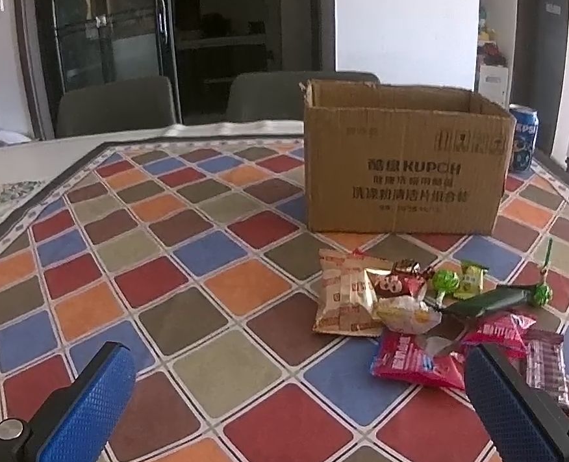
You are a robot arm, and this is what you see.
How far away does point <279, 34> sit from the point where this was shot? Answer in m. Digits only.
1.67
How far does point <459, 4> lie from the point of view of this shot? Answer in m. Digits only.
1.31
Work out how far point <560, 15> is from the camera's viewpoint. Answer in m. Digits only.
2.32
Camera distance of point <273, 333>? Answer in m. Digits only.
0.33
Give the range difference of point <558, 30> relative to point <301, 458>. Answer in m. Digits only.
2.17
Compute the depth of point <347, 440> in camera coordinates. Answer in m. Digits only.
0.24
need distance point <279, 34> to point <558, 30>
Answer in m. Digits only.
2.48
